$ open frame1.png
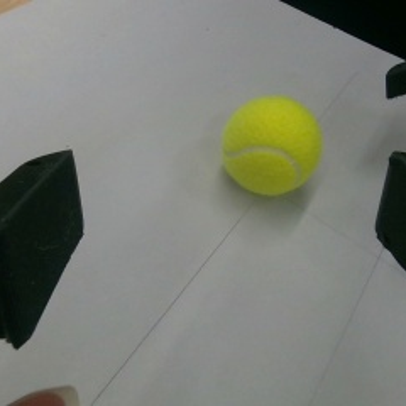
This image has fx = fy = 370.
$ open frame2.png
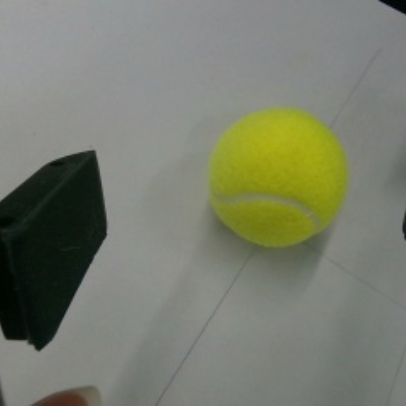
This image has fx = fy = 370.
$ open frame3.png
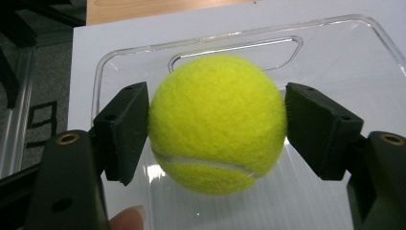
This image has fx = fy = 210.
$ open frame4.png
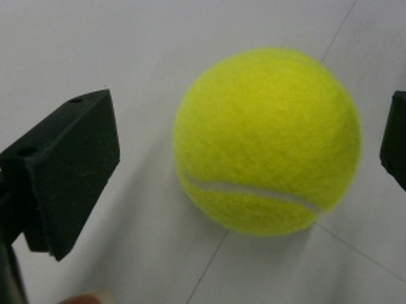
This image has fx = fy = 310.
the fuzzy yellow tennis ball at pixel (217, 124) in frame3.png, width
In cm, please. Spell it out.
five centimetres
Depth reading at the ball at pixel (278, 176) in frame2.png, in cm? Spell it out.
fifteen centimetres
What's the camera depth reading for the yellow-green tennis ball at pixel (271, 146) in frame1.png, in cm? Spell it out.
twenty-two centimetres
